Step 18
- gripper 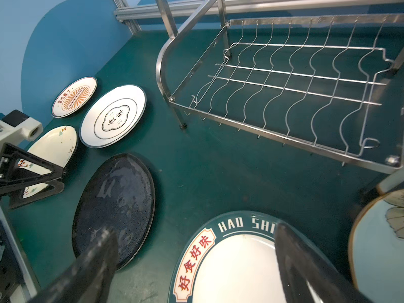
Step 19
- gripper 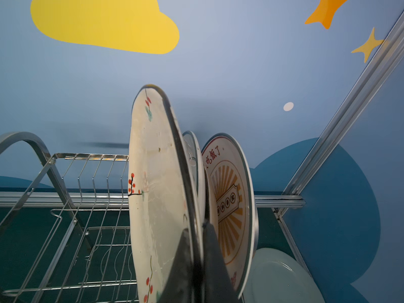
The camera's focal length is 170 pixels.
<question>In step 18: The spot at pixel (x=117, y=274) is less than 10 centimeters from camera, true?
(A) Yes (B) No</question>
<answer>B</answer>
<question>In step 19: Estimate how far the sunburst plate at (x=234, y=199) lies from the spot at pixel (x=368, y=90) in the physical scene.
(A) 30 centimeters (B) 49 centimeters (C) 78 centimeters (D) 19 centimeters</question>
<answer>B</answer>
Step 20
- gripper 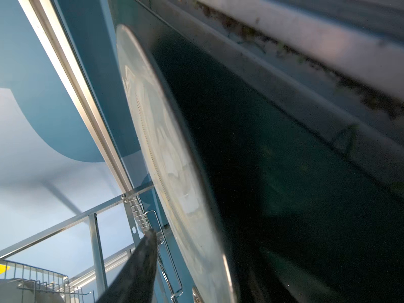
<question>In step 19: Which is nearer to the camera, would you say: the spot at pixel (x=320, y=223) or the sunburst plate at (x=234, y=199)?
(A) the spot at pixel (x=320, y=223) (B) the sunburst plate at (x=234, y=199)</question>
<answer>B</answer>
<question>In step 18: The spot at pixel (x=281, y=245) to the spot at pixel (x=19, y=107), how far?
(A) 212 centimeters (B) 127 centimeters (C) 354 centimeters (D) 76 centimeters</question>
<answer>D</answer>
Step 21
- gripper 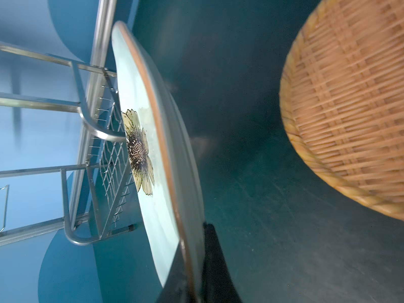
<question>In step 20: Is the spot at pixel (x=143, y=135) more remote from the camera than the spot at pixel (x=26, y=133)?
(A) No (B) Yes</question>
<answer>A</answer>
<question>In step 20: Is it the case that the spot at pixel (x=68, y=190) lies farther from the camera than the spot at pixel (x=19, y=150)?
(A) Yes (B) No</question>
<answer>A</answer>
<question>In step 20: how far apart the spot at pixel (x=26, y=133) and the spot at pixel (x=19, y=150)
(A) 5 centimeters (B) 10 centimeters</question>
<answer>A</answer>
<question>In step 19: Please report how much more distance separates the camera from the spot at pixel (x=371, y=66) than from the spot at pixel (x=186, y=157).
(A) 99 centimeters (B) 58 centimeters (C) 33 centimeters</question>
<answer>C</answer>
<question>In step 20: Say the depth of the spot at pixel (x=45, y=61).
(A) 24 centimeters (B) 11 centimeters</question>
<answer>A</answer>
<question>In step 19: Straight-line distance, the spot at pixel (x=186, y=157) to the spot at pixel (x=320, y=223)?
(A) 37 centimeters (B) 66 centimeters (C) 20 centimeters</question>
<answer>B</answer>
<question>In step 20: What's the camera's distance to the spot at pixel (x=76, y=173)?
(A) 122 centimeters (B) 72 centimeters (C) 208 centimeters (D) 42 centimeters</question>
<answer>D</answer>
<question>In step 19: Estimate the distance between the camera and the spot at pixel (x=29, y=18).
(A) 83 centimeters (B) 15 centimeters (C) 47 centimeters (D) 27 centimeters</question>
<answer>D</answer>
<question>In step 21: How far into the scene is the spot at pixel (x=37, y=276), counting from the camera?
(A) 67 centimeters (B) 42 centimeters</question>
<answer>A</answer>
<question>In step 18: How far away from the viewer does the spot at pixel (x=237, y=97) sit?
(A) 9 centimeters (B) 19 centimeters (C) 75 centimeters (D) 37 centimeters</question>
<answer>D</answer>
